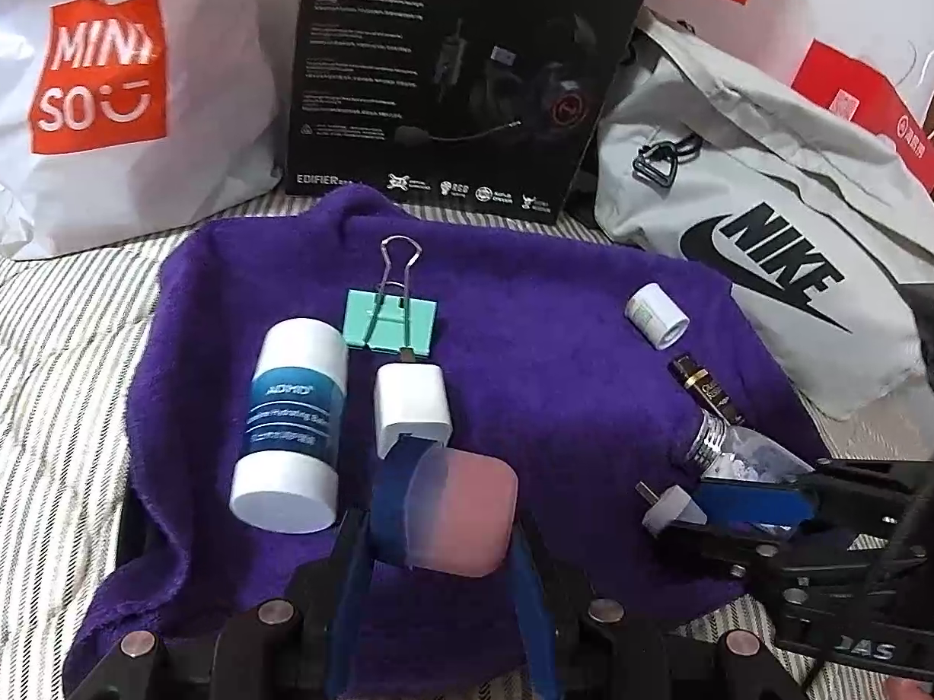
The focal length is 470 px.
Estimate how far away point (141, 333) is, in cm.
20.6
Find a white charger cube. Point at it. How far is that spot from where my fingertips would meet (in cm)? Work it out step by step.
Where the fingertips would meet: at (438, 525), depth: about 13.1 cm
White charger cube: at (409, 392), depth: about 17.4 cm
Ahead = object depth - fingertip depth = 17.4 - 13.1 = 4.3 cm
Right of the fingertips: about -1.1 cm
Down from the fingertips: about -3.9 cm
Total distance = sqrt(ahead^2 + right^2 + down^2) = sqrt(4.3^2 + (-1.1)^2 + (-3.9)^2) = 5.9 cm
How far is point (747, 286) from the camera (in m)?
0.275
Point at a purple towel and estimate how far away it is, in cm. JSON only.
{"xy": [557, 389], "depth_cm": 22.7}
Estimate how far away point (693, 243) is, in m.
0.288
